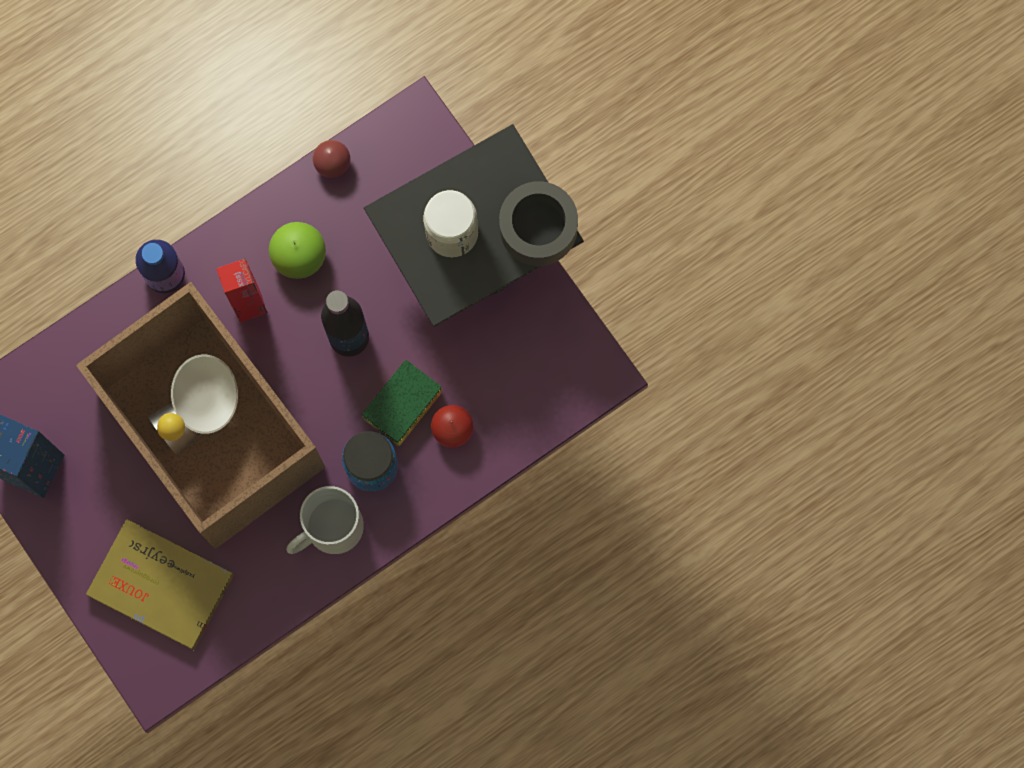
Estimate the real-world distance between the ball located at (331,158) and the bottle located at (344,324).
roughly 0.3 m
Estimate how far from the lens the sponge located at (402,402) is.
roughly 3.6 m
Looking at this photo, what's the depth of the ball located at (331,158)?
roughly 3.7 m
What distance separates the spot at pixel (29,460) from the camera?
roughly 3.5 m
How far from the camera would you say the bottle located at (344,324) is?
roughly 3.5 m
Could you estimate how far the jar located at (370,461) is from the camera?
roughly 3.6 m
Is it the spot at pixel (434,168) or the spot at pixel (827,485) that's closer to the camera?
the spot at pixel (434,168)
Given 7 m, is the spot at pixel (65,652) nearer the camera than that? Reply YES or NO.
YES
